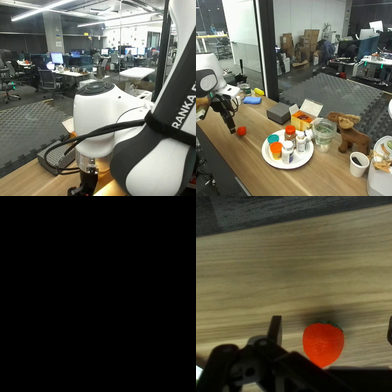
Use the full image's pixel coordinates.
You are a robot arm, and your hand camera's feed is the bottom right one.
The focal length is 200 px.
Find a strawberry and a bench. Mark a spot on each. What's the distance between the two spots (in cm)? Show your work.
Strawberry: at (323, 344), depth ~ 19.7 cm
Bench: at (314, 269), depth ~ 21.0 cm
Gap across the image ~ 7.6 cm
Depth gap = 21.0 - 19.7 = 1.3 cm
Straight-line distance = sqrt(gap across the image**2 + depth gap**2) = sqrt(7.6**2 + 1.3**2) = 7.7 cm
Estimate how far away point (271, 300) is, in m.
0.22
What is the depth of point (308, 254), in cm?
20.4
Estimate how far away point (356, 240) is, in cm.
20.0
